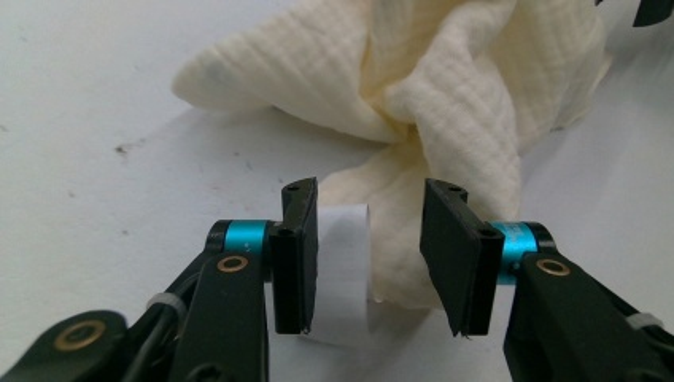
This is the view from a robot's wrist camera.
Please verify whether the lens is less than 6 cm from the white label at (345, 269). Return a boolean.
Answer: False
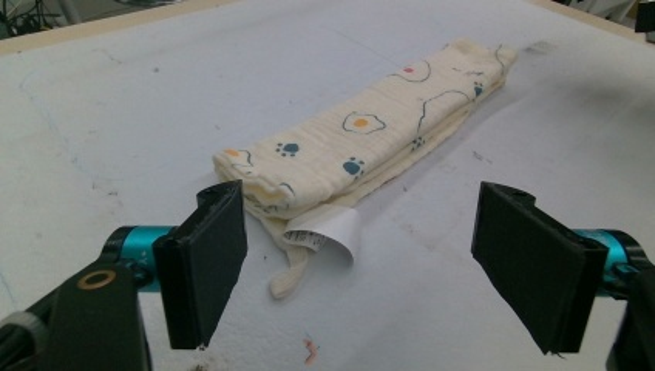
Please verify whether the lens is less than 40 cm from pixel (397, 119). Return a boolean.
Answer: True
